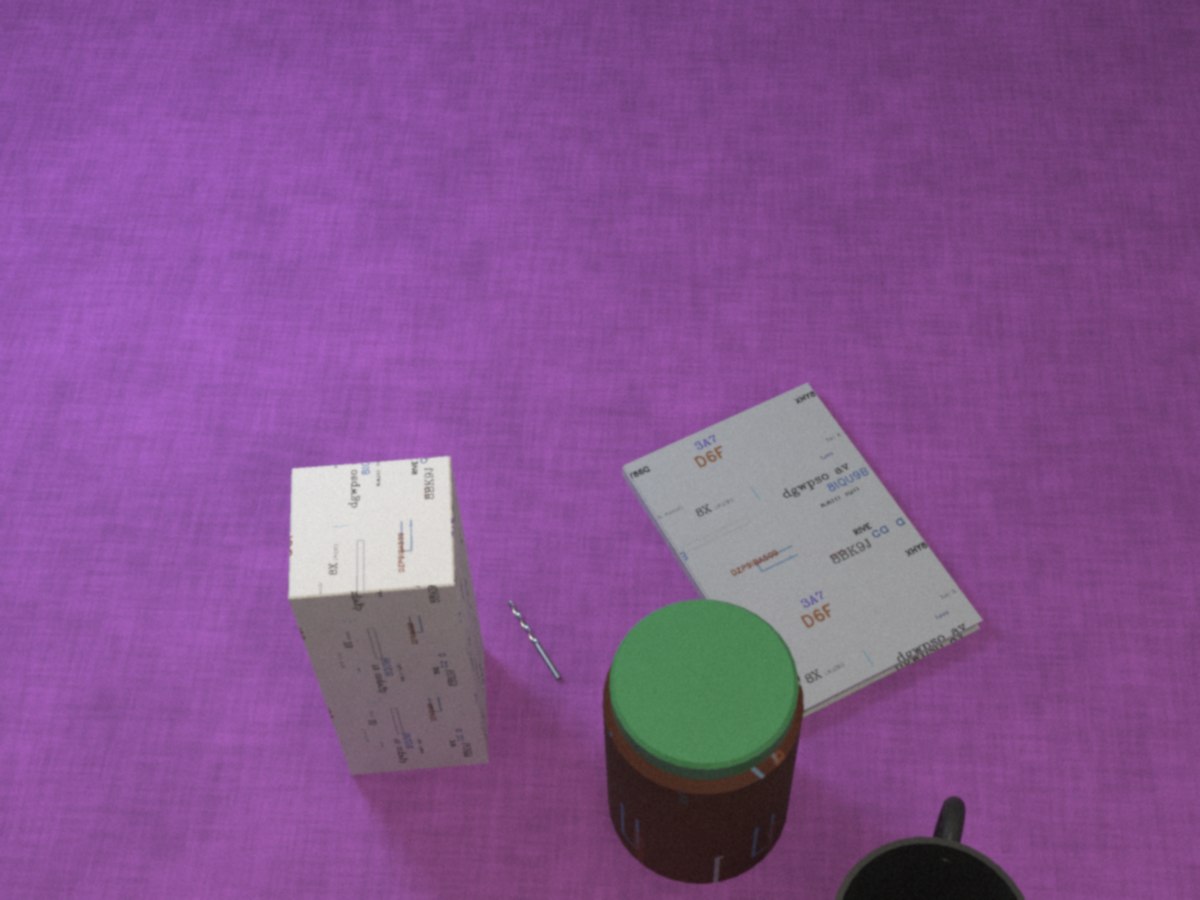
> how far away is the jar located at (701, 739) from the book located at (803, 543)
22.2 cm
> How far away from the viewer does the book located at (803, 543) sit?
94.2 cm
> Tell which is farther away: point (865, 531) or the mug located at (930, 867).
point (865, 531)
